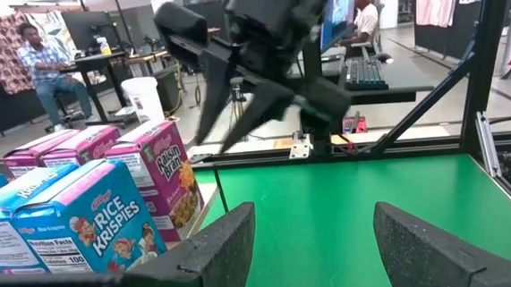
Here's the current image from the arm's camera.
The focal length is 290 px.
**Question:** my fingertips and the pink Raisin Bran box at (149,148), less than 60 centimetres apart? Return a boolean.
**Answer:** true

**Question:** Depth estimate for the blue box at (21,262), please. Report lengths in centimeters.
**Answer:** Approximately 21.1 centimetres.

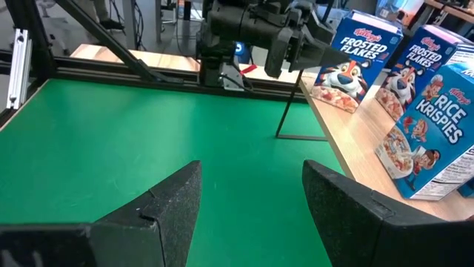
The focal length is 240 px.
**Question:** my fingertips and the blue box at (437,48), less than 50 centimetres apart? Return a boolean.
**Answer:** true

